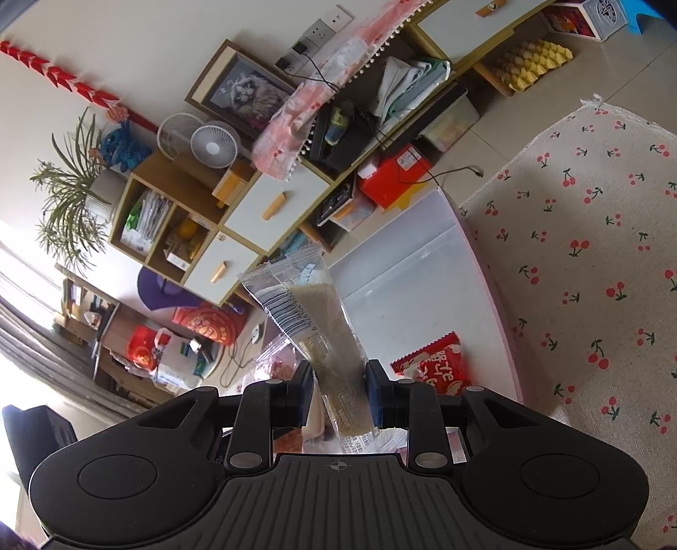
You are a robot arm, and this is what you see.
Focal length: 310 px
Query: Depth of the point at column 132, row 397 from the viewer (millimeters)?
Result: Looks like 2067 mm.
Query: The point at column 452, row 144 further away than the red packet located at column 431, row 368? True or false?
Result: true
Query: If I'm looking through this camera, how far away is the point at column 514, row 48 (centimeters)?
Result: Roughly 76.1 cm.
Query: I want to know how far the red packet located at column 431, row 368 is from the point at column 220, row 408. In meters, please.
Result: Approximately 0.145 m.
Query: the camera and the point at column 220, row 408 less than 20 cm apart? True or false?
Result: true
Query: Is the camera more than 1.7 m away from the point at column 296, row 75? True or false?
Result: false
